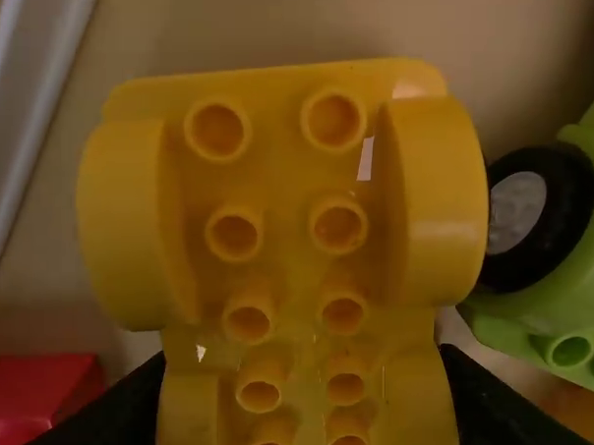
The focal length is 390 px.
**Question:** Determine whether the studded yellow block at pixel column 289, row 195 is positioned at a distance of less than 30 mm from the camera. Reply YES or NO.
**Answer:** NO

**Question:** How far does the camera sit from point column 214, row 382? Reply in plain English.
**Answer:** The camera is 69 mm from point column 214, row 382.

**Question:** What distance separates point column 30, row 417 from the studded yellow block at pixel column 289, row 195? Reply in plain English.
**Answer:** About 73 mm.

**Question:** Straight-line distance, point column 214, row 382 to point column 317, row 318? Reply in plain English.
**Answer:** The distance is about 22 mm.

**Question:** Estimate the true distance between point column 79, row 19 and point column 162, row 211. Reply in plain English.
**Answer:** Estimated: 42 mm.

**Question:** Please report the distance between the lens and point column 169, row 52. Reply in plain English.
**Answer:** That's 73 mm.

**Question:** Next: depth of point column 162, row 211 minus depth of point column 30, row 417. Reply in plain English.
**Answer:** Estimated -26 mm.

